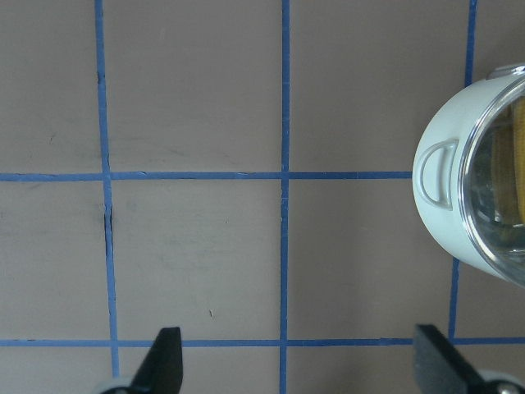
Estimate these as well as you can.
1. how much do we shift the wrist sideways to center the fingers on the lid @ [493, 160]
right by 28.1 cm
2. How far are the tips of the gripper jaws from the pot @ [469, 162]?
30.8 cm
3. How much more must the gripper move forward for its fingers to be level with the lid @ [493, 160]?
33.4 cm
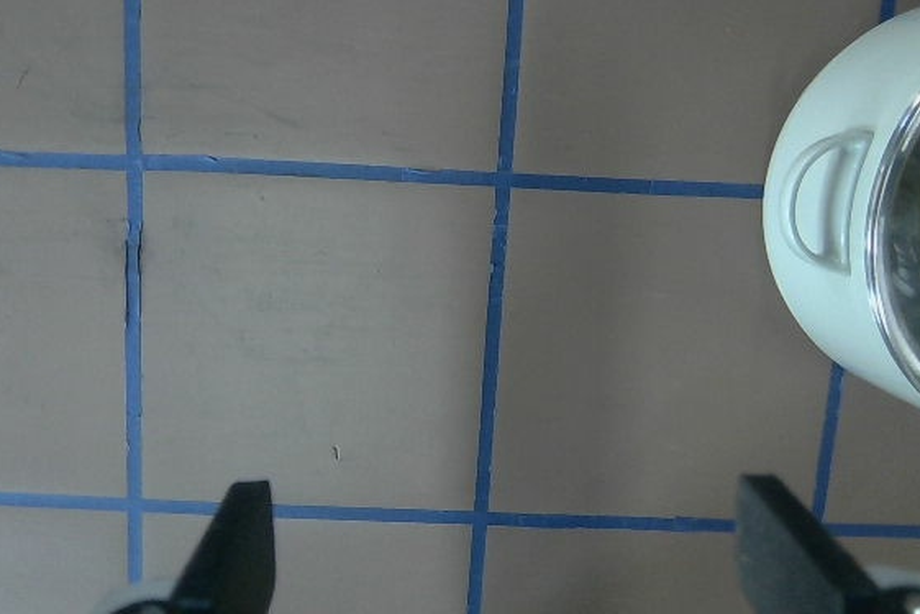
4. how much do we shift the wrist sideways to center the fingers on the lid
right by 29.1 cm
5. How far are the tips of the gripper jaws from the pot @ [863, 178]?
31.1 cm
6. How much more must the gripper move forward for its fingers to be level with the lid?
32.7 cm
